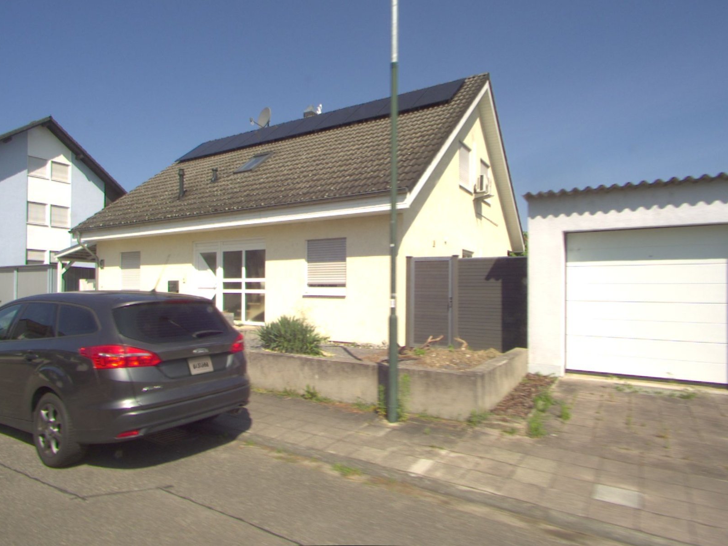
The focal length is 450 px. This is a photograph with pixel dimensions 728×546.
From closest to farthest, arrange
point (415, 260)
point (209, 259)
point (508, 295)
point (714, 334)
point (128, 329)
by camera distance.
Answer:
point (128, 329) → point (714, 334) → point (508, 295) → point (415, 260) → point (209, 259)

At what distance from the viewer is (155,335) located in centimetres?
392

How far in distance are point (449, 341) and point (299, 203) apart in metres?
4.26

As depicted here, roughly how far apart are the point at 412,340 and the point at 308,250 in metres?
3.27

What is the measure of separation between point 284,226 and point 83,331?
24.0 ft

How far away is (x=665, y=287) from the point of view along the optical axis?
6.86m

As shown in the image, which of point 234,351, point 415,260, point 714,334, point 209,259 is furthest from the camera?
point 209,259

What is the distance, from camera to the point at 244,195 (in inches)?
453

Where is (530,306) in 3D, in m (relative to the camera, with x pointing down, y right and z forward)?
(0.54, 2.77, 7.53)

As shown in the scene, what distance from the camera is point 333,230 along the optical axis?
10.2 meters

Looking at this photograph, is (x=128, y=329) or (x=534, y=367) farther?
(x=534, y=367)

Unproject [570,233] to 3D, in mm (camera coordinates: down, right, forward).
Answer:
(-619, 3395, 7487)

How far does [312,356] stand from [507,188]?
12.0 meters

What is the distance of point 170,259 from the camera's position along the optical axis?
13155mm

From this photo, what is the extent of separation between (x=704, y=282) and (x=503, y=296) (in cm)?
293

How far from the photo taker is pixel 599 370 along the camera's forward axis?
7.28 meters

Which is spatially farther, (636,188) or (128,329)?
(636,188)

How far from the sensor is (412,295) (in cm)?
931

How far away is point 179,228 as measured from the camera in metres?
12.1

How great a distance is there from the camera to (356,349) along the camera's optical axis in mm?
8809

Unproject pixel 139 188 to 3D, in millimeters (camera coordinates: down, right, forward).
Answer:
(-3061, -8478, 16611)

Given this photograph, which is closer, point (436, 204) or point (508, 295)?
point (508, 295)

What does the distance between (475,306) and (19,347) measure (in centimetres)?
707
